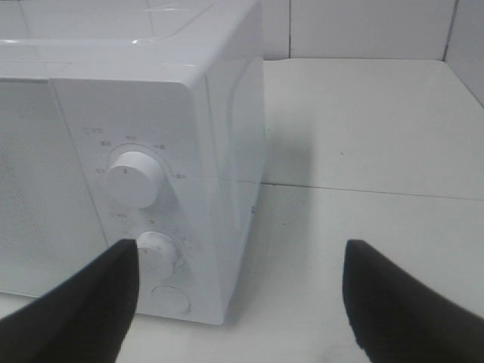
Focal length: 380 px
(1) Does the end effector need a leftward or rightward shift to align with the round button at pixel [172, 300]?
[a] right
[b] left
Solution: b
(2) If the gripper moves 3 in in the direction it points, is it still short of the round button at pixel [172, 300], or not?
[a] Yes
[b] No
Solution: a
